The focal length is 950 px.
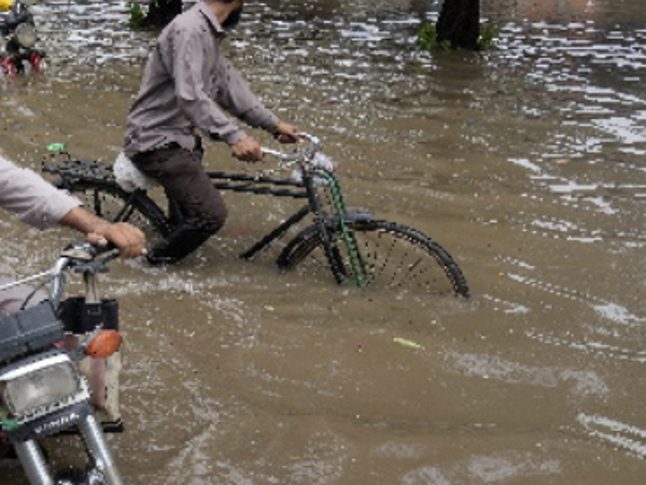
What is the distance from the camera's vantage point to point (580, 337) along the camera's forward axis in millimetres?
5070

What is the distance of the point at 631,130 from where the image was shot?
969 centimetres

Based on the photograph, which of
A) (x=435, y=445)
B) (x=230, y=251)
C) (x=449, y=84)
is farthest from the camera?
(x=449, y=84)

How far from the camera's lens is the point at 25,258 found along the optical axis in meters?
5.96

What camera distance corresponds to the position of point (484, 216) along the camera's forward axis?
6.90 meters

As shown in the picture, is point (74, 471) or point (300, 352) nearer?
point (74, 471)

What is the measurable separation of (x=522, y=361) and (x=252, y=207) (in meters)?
2.70

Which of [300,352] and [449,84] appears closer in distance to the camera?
[300,352]

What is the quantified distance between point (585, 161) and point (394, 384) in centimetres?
462

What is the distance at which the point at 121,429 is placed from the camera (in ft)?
10.5

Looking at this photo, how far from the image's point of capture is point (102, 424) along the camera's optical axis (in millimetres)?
3134

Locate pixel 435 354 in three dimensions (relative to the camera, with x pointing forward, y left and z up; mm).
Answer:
(4788, -556, -561)

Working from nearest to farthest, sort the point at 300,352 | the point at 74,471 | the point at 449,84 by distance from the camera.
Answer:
1. the point at 74,471
2. the point at 300,352
3. the point at 449,84

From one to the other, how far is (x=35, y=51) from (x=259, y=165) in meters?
4.22

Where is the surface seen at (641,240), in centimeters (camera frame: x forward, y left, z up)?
(652, -212, 1)

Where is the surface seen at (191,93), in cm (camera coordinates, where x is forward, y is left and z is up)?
(509, 71, 80)

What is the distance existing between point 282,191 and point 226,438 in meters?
1.82

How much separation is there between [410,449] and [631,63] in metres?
11.4

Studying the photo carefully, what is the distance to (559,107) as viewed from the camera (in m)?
10.7

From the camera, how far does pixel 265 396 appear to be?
4318 mm

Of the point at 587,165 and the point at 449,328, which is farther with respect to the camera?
the point at 587,165

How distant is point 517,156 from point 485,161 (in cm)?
39

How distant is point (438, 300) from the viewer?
5372mm
